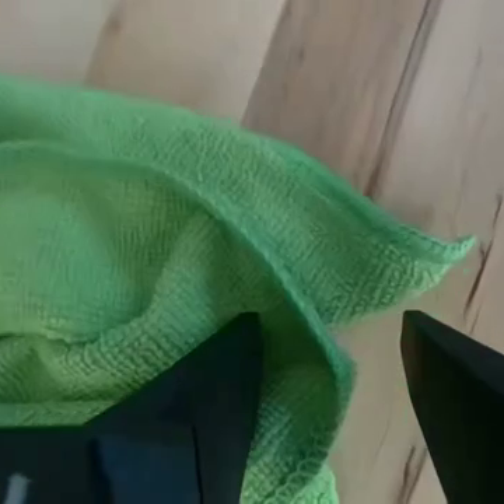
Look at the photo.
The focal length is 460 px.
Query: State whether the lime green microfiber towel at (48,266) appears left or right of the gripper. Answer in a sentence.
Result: In the photo, the lime green microfiber towel at (48,266) is found to the left of the gripper.
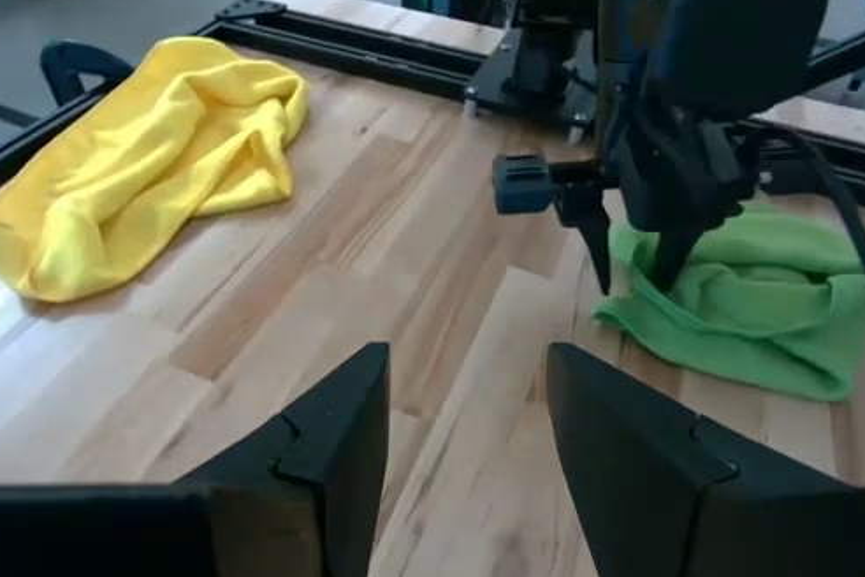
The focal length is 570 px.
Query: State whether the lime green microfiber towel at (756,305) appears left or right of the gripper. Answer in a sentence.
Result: In the photo, the lime green microfiber towel at (756,305) is found to the right of the gripper.
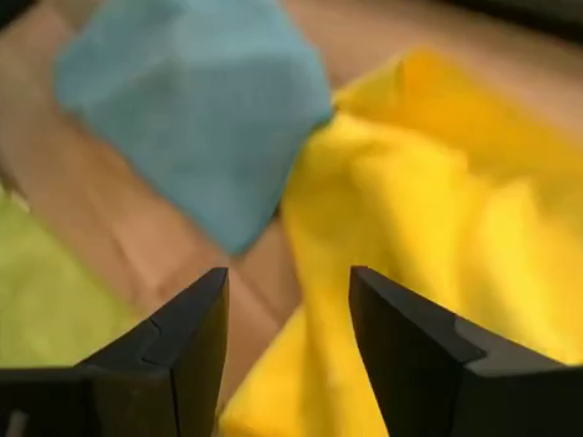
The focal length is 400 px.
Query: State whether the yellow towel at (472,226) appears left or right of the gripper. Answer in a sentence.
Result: In the photo, the yellow towel at (472,226) is found to the right of the gripper.
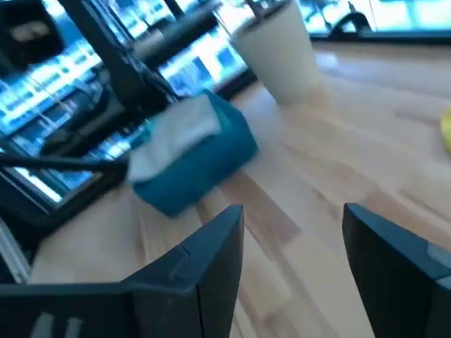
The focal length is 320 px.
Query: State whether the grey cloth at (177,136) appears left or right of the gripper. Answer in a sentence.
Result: In the photo, the grey cloth at (177,136) is found to the left of the gripper.
